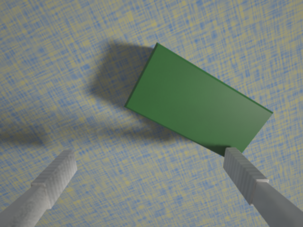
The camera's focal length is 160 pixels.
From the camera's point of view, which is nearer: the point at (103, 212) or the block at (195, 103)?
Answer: The block at (195, 103) is nearer.
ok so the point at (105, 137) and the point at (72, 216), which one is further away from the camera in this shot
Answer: The point at (72, 216) is further away.
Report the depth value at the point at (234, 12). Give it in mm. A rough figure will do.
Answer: I'd estimate 114 millimeters.
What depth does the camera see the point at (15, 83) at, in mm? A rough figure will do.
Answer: Somewhere near 122 millimeters.
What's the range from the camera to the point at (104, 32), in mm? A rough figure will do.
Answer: It's 114 millimeters away.
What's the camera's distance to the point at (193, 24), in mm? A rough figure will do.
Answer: It's roughly 115 millimeters from the lens.
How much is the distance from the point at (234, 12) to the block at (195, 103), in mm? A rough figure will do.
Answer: Estimated: 75 millimeters.
